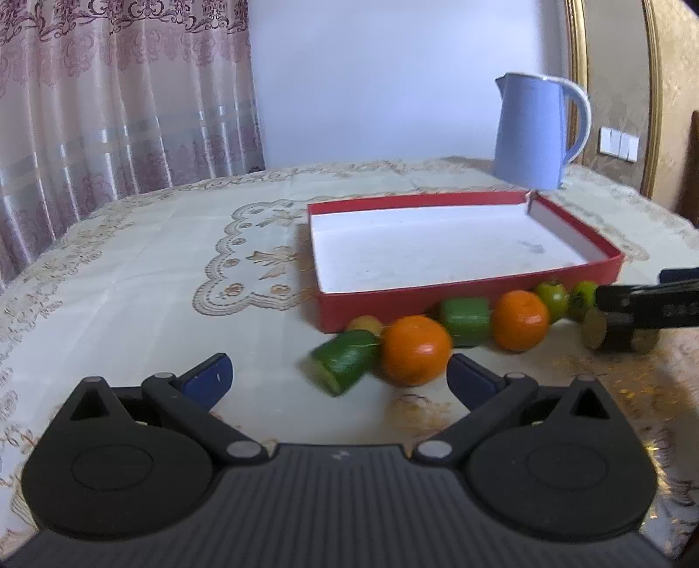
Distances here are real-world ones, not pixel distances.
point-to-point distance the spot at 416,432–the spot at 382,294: 4 inches
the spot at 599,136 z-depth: 30 inches
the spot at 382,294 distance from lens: 8 inches
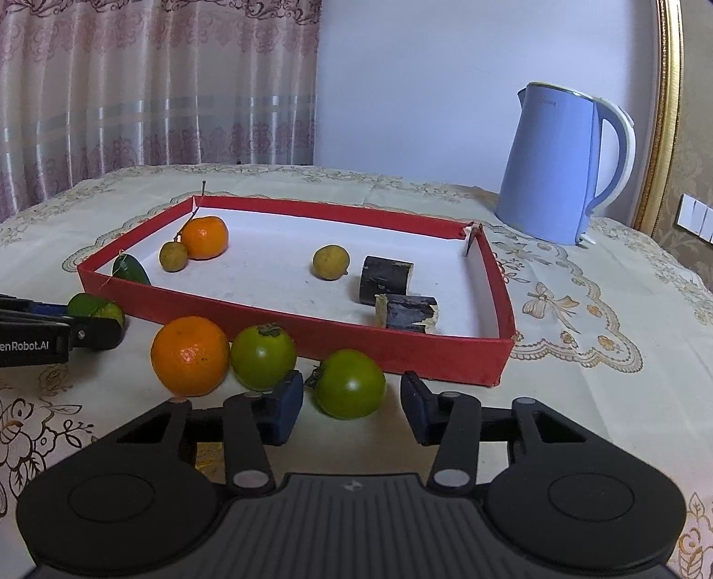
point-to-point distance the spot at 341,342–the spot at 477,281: 6 inches
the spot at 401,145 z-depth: 45 inches
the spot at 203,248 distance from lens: 11 inches
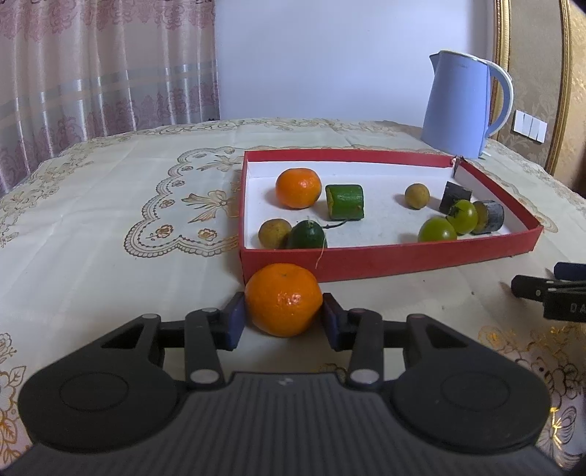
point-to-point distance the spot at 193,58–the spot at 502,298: 53 inches
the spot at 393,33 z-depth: 32 inches
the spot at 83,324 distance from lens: 6 inches
